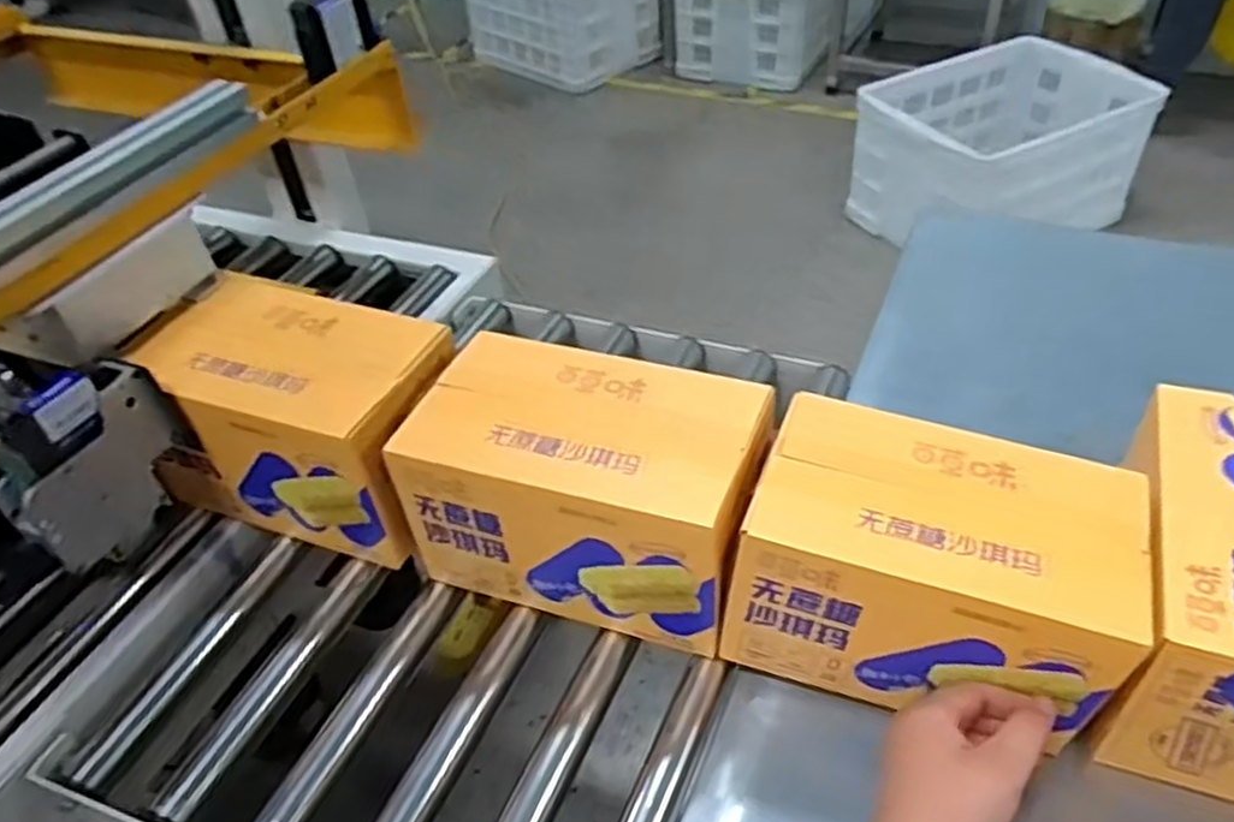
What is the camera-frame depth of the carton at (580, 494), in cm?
60.3
